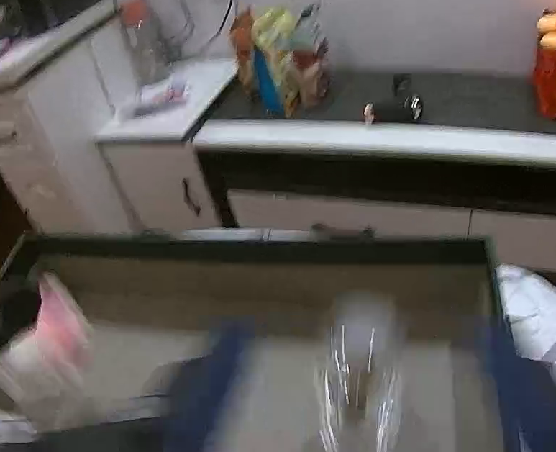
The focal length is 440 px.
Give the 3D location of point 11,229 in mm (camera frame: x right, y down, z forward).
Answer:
(-1154, 24, 1659)

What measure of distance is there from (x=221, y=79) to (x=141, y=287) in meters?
0.976

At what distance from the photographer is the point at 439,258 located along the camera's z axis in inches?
7.53

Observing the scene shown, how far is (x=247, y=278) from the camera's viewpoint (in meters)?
0.227

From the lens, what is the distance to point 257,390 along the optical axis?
21.0 cm

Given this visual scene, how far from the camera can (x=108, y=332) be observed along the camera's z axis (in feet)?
0.836

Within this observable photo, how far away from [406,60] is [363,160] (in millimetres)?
345

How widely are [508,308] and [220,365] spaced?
0.586ft

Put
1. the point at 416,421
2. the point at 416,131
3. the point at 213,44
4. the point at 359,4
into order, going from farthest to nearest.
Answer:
the point at 213,44, the point at 359,4, the point at 416,131, the point at 416,421

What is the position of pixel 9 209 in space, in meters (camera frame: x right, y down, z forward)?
(-1.252, -0.064, 1.779)

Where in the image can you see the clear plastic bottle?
(363, 378)

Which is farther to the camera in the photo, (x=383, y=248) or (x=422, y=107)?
(x=422, y=107)

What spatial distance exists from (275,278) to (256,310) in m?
0.026

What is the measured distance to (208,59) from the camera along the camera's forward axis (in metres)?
1.244

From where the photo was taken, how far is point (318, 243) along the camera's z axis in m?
0.205

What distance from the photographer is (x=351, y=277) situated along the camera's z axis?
0.210 m

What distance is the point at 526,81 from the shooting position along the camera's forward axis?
93.5cm

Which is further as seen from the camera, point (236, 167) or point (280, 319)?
point (236, 167)
